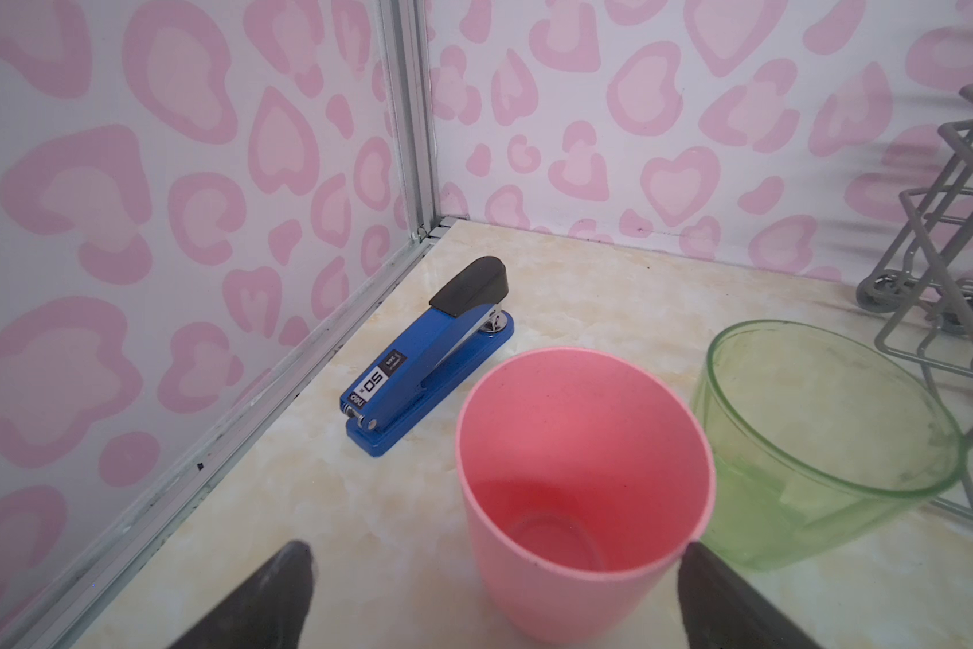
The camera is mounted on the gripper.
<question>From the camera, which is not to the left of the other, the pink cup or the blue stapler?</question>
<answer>the pink cup</answer>
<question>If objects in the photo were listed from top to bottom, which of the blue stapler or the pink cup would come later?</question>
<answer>the pink cup</answer>
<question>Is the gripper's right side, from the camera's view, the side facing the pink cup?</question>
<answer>yes</answer>
